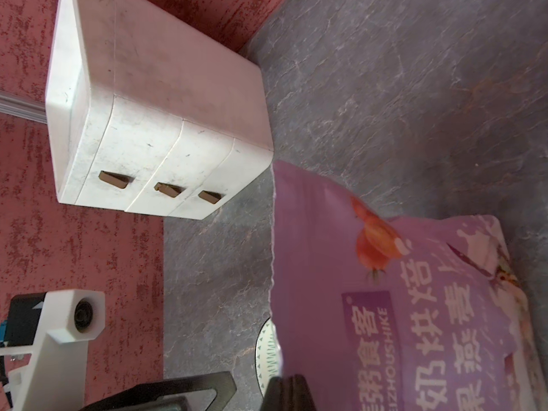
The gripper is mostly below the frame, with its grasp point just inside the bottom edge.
Question: Looking down the gripper's axis, how far ahead of the tips is the purple pouch at (454, 355)? Answer in cm. Return JSON.
Answer: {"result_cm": 3.1}

Question: Work out how far left or right the purple pouch at (454, 355) is from the claw. Answer in cm. Return JSON. Count right as positive.
Answer: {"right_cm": 7.7}

